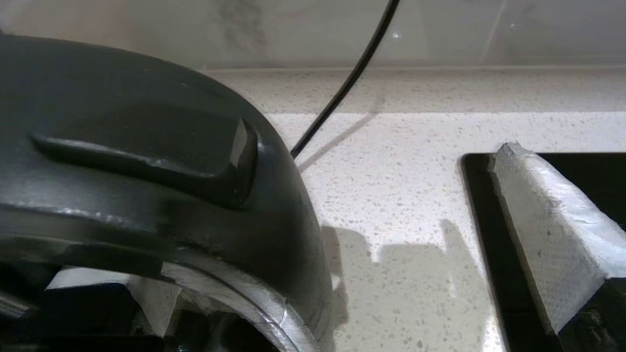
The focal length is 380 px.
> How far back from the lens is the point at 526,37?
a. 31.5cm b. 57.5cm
a
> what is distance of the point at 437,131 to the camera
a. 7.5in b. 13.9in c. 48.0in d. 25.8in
b
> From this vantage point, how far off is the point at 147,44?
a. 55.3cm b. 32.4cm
b
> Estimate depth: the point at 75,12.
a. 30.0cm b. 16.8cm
a
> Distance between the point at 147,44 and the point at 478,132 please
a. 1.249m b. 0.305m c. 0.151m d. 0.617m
b
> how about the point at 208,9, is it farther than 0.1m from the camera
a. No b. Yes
b
